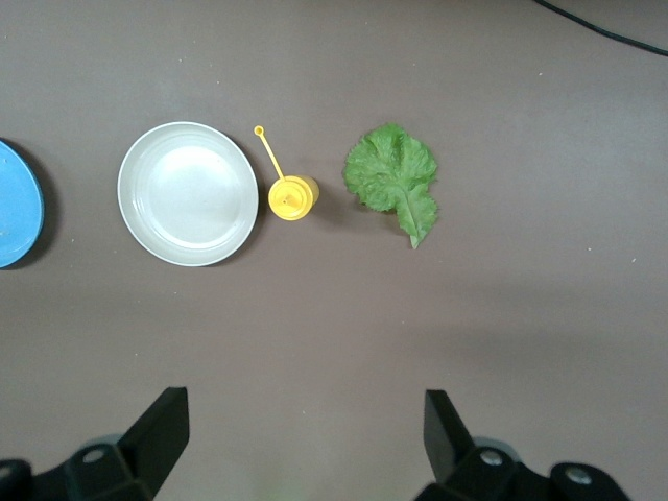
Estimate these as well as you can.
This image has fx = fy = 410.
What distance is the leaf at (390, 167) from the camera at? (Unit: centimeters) about 54.7 centimeters
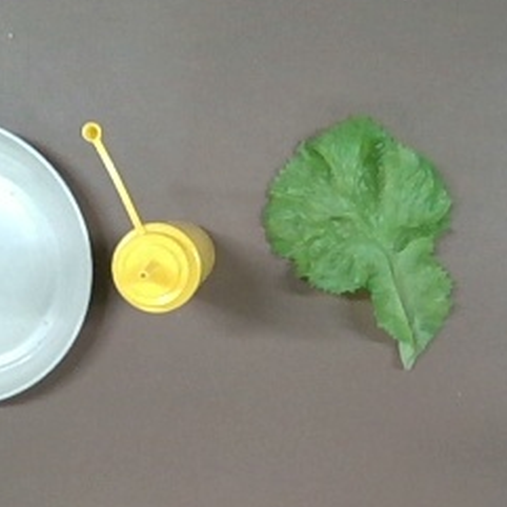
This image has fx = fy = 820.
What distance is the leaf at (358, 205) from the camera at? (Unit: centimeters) about 54.7 centimeters
